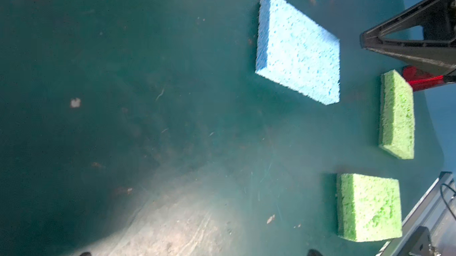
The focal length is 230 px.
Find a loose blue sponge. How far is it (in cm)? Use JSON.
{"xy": [297, 49], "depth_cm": 23.3}
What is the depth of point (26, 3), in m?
0.135
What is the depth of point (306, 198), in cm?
24.4
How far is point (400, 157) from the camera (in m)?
0.365
